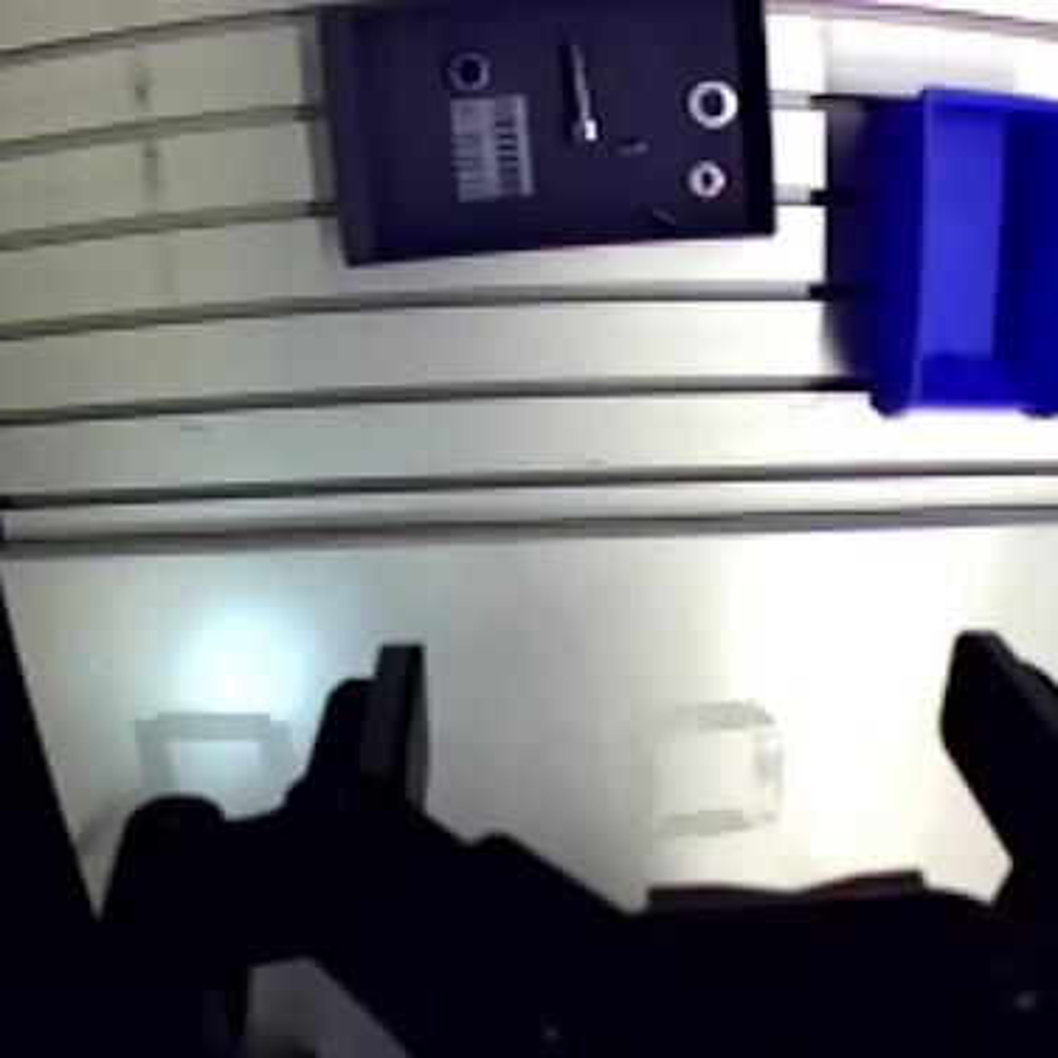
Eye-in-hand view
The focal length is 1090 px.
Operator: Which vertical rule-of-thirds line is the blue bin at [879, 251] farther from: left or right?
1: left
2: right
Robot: 1: left
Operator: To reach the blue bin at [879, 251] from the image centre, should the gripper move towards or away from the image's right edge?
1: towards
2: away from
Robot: 1: towards
